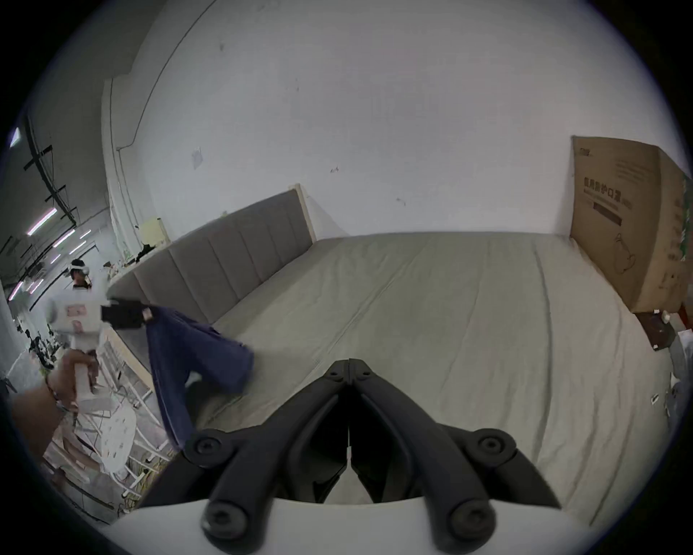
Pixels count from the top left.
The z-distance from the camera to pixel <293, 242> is 1130 millimeters.
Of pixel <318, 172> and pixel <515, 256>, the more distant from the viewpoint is pixel <318, 172>.
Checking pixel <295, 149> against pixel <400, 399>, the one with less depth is pixel <400, 399>.
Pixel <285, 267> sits 1023 millimeters from the camera.
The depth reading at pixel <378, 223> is 1100 millimeters.
